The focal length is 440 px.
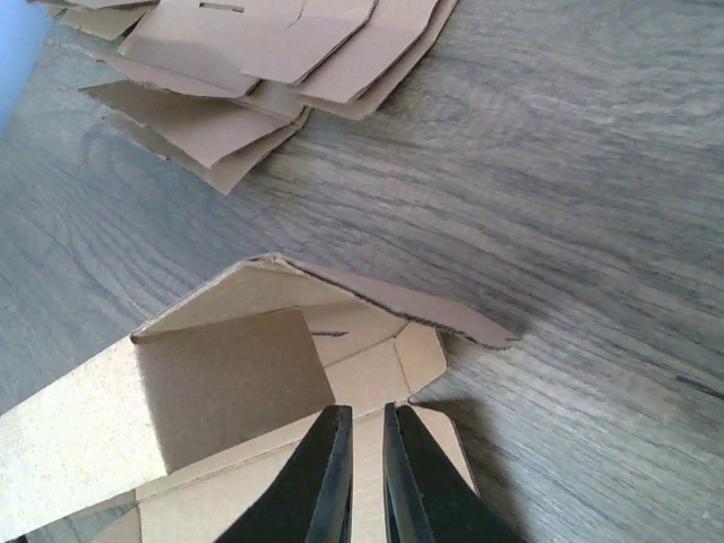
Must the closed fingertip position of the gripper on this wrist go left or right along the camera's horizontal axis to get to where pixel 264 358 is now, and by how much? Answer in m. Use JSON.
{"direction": "left", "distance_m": 0.027}

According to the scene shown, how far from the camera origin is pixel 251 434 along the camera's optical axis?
10.2cm

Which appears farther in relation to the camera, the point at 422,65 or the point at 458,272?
the point at 422,65

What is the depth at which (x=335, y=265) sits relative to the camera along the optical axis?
0.756 ft

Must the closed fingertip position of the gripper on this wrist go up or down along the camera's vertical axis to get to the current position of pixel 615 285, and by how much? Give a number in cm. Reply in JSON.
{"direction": "up", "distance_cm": 2.9}

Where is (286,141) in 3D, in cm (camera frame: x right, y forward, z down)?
(-4.5, 26.9, -7.9)

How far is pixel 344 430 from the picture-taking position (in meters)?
0.082

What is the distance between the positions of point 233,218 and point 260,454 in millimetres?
141

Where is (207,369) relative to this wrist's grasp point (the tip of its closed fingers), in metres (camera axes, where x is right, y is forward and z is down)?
(-0.036, 0.005, -0.012)

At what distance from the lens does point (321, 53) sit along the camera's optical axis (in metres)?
0.240

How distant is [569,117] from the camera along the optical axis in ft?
0.606

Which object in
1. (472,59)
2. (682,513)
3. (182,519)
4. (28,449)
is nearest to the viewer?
(28,449)

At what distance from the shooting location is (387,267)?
214mm

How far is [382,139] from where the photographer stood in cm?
23.2

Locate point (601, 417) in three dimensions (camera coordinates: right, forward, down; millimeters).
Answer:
(86, 156, 52)

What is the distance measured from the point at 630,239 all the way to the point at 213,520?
24.3 cm

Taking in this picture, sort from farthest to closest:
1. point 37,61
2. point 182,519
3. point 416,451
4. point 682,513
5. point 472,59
1. point 37,61
2. point 182,519
3. point 472,59
4. point 682,513
5. point 416,451

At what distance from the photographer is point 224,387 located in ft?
0.332

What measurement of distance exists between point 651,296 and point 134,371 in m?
0.165

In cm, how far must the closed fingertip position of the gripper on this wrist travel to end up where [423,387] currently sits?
10.1

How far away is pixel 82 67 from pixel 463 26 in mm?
418

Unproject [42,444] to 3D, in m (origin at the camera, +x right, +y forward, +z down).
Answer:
(-0.076, 0.105, 0.041)

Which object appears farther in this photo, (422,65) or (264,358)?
(422,65)

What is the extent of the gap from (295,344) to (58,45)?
567 millimetres

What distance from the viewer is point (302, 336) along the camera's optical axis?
0.131 meters

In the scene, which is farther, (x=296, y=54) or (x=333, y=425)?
(x=296, y=54)

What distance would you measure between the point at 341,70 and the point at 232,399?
0.187 m
